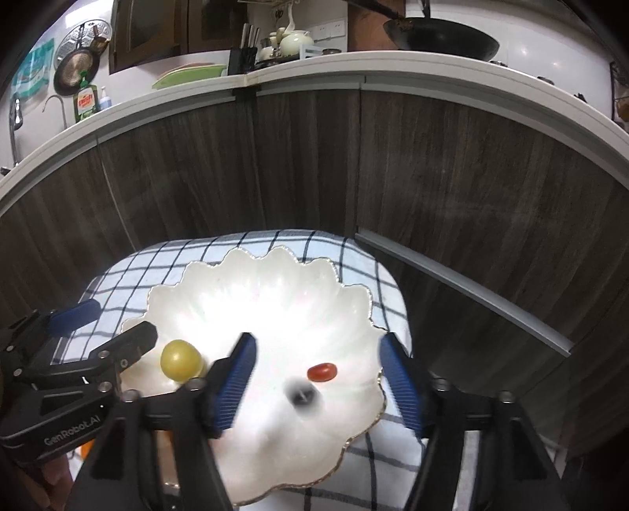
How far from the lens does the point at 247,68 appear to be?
767mm

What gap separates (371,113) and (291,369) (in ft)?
1.427

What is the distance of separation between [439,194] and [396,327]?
24.9 centimetres

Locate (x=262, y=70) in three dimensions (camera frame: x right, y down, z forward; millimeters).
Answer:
(-141, -503, 443)

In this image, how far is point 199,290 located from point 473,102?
18.82 inches

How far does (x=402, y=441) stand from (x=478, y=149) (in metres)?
0.398

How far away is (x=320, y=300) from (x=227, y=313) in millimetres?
127

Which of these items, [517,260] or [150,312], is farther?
[517,260]

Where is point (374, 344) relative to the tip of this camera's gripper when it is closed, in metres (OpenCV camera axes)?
(0.049, 0.029, 0.075)

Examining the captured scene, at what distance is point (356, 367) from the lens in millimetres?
213

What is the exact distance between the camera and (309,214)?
64.9 centimetres

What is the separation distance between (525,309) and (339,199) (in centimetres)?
47.1

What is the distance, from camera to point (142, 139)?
405 millimetres

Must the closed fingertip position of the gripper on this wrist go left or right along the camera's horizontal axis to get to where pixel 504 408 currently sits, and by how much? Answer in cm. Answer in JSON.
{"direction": "right", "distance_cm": 6.3}

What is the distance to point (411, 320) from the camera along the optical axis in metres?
0.570

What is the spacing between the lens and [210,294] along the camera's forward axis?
297 mm

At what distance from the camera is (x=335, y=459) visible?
0.125 metres

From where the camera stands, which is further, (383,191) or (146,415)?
(383,191)

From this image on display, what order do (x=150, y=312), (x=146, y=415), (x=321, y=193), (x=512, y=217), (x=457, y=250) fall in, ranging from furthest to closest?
(x=321, y=193)
(x=457, y=250)
(x=512, y=217)
(x=150, y=312)
(x=146, y=415)

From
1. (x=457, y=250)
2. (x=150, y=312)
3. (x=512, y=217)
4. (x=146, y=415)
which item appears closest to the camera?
(x=146, y=415)

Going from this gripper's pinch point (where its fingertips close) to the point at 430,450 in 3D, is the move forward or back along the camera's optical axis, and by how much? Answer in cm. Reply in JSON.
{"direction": "back", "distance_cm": 8.3}

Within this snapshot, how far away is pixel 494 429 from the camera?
50 mm

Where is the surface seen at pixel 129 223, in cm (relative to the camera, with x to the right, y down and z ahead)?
(-48.7, -12.3, 47.5)

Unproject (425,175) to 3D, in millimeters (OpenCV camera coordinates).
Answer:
(187, -168, 371)

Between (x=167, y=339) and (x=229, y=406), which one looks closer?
(x=229, y=406)

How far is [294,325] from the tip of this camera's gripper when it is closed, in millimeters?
159

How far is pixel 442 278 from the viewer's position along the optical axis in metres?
0.448
